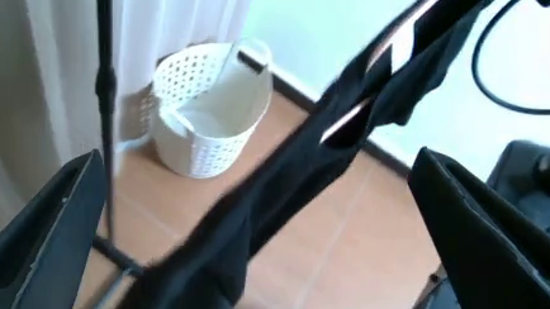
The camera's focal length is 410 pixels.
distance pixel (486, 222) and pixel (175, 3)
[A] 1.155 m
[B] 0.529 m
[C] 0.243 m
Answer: [A] 1.155 m
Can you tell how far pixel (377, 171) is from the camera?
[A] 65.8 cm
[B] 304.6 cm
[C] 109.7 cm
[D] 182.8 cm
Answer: [D] 182.8 cm
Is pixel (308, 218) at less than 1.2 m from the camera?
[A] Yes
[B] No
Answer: [B] No
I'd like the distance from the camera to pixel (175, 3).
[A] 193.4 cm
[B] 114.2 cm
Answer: [B] 114.2 cm
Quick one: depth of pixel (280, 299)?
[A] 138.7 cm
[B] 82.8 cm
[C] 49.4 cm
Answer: [A] 138.7 cm
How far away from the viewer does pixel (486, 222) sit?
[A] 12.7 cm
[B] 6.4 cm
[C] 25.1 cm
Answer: [A] 12.7 cm
